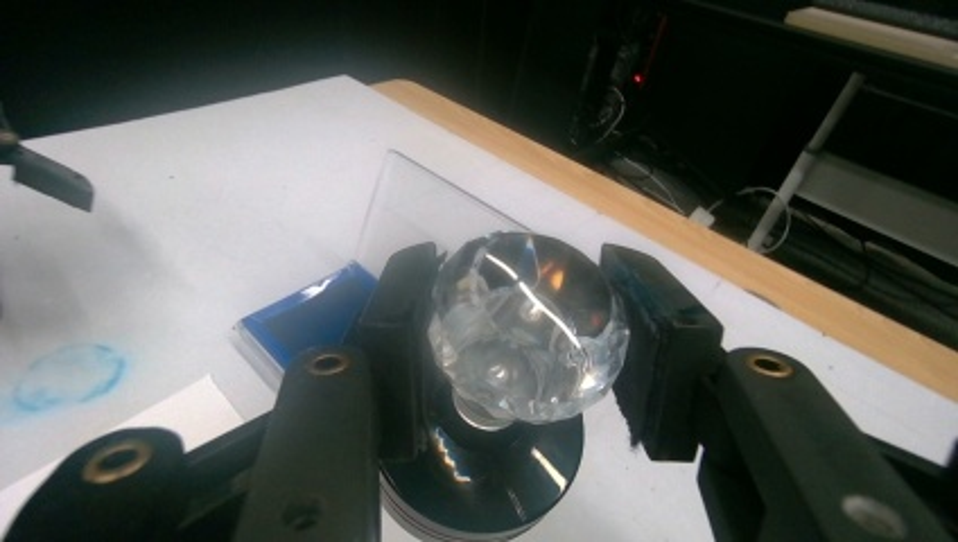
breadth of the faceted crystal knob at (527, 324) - 1.3 inches
